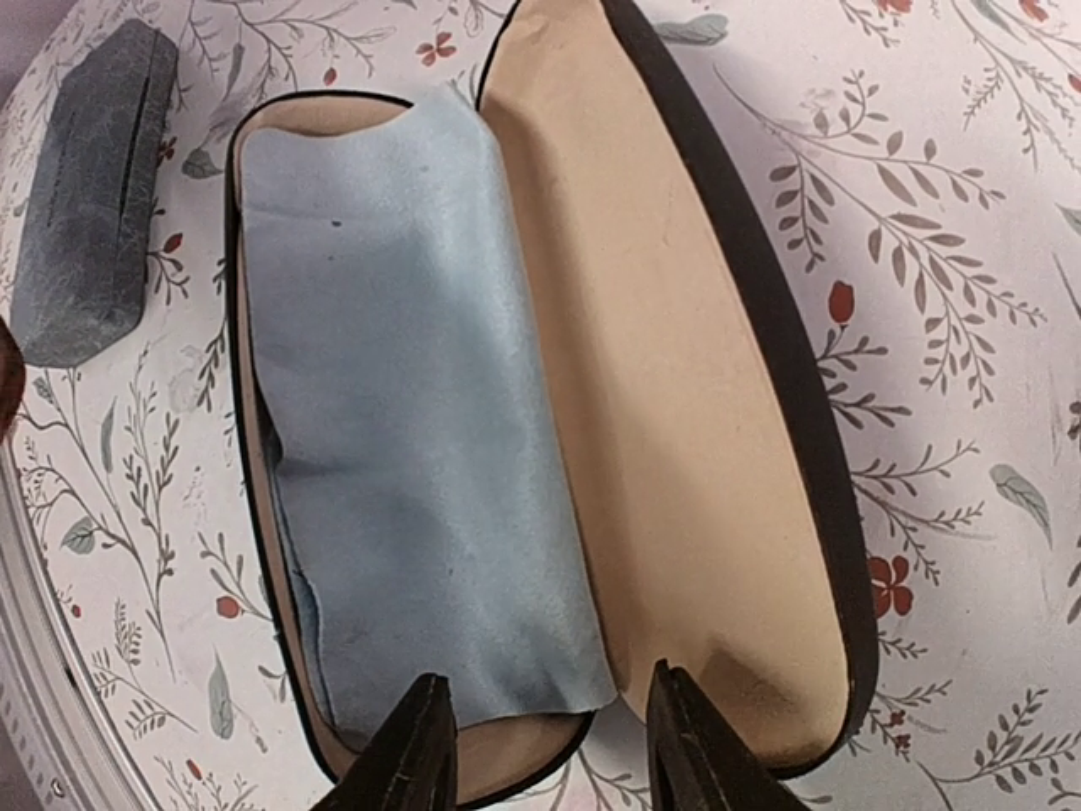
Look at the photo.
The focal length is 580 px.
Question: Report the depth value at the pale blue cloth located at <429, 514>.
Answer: 107 mm

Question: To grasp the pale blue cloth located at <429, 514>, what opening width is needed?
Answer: 50 mm

